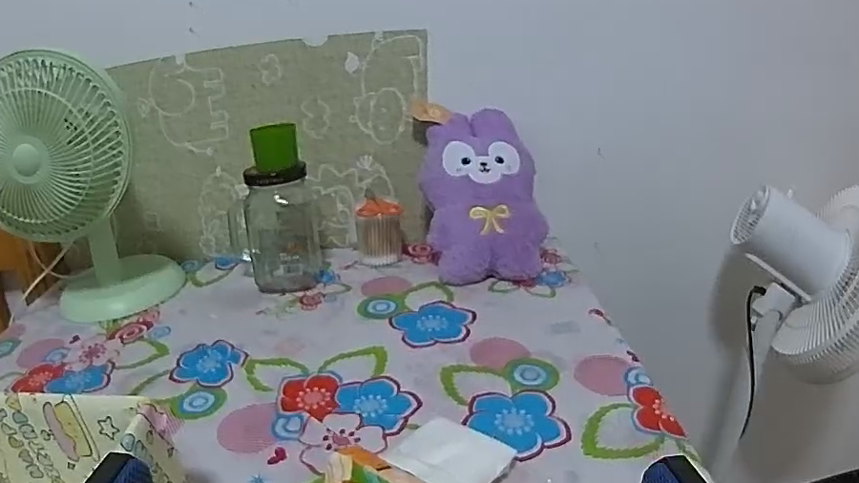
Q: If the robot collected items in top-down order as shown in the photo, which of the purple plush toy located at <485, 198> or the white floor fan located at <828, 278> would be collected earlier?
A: The purple plush toy.
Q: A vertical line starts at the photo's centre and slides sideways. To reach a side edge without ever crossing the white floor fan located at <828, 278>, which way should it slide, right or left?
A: Left.
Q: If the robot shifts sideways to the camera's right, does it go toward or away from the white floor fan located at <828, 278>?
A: Toward.
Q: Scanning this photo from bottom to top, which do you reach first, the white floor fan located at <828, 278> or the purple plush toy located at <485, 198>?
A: The white floor fan.
